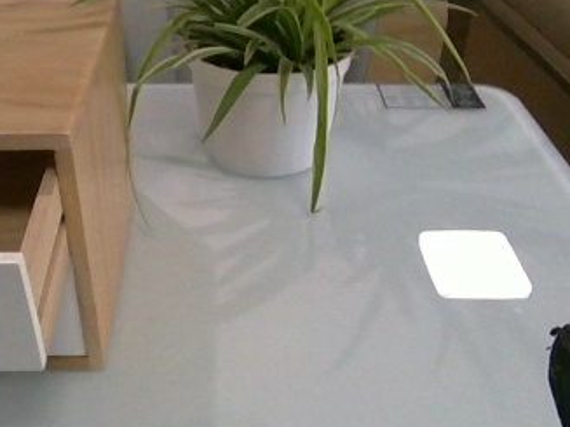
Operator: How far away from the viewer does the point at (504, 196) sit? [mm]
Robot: 786
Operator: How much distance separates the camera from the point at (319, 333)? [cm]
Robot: 59.1
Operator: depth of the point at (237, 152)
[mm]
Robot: 748
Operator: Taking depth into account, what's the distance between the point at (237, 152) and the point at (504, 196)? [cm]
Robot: 29.5
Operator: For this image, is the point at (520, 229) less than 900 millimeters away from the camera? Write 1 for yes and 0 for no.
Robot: 1
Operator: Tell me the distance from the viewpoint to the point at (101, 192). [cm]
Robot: 51.4
